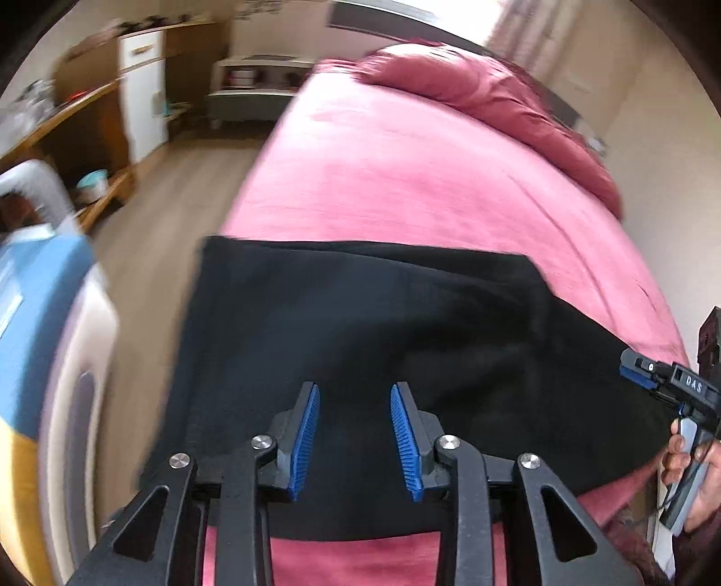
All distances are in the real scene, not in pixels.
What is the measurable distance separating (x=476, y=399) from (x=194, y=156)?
1.472 meters

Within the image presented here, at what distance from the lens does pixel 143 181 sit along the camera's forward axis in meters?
0.867

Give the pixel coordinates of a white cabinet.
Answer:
(144, 90)

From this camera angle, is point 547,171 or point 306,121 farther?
point 547,171

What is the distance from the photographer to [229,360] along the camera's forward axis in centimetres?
16.1

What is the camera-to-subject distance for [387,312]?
7.96 inches

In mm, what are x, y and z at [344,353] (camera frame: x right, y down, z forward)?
(-7, 26, 179)

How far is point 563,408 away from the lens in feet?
0.653

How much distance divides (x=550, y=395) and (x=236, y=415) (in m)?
0.259

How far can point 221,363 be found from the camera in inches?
6.23

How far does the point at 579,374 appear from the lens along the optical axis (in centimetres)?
22.5

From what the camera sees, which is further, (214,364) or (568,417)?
(568,417)

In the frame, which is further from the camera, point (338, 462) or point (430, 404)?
point (430, 404)

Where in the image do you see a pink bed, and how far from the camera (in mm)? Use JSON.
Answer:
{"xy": [406, 180], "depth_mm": 326}

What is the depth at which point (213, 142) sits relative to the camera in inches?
44.45

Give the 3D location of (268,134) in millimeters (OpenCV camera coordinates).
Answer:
(-480, -995, 1258)

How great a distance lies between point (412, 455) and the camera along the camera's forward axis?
0.248 ft

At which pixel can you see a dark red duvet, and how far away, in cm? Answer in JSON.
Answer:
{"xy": [496, 108], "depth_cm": 76.8}

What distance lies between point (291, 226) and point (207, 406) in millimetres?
170

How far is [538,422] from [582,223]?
0.628 m
